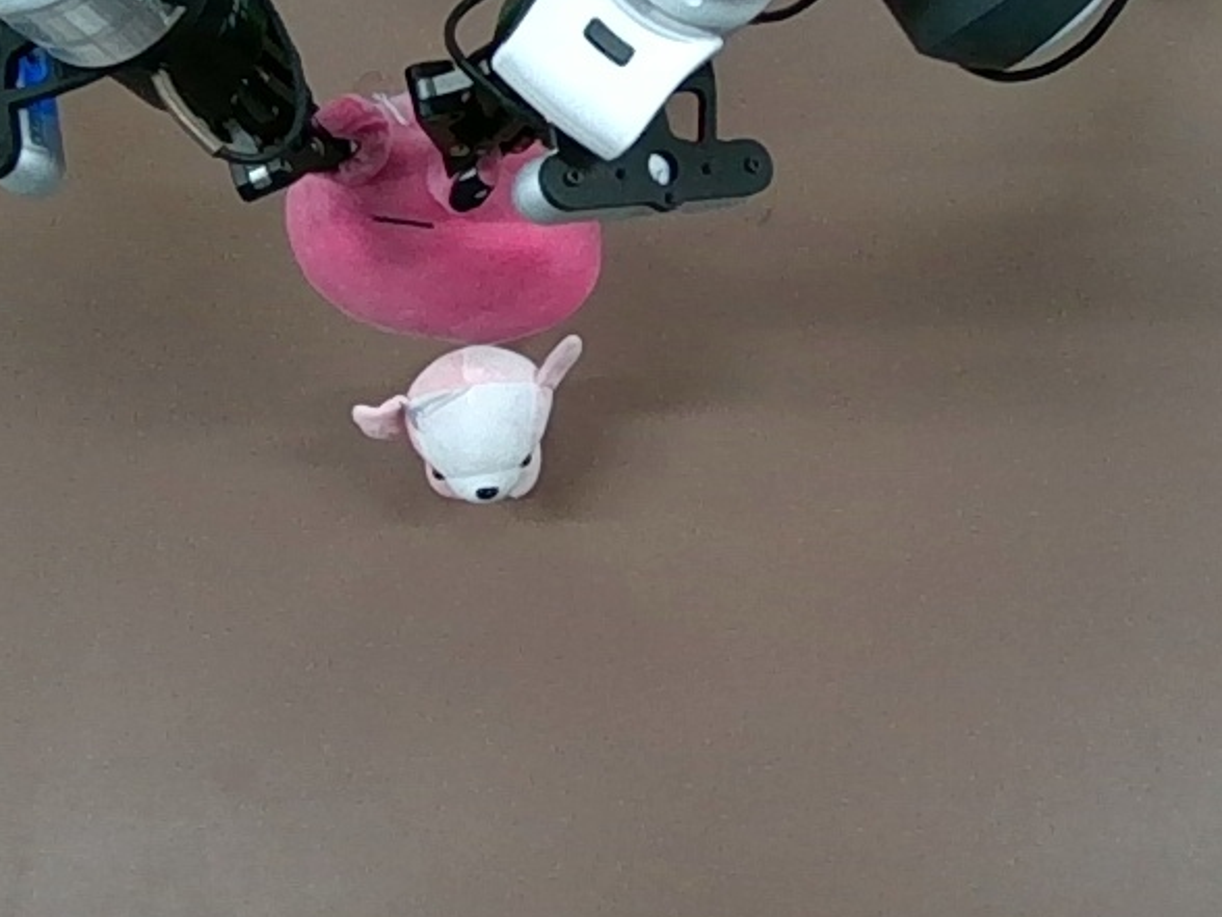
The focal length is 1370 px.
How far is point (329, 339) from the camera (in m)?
1.162
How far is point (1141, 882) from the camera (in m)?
0.998
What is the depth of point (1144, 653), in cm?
105.6
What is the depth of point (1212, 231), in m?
1.188
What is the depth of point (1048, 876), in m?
1.001
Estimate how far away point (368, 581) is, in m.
1.089
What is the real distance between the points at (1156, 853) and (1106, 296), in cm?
44.9
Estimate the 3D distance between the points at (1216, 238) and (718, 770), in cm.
63.0
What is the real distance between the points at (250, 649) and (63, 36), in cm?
64.3
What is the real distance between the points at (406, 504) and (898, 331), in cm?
43.6
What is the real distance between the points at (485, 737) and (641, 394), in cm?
30.4
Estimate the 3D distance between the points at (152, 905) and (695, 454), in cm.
53.5
